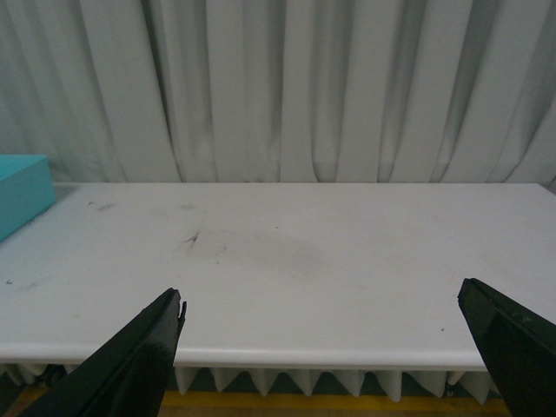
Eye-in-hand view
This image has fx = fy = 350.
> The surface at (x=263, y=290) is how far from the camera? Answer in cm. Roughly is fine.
48 centimetres
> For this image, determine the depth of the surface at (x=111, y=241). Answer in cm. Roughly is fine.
58 centimetres
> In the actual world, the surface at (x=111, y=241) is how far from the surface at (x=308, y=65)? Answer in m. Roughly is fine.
0.44 metres
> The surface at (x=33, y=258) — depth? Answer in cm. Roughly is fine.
54 centimetres
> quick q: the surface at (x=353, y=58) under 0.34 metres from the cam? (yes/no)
no
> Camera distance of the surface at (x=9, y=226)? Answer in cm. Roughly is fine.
59 centimetres
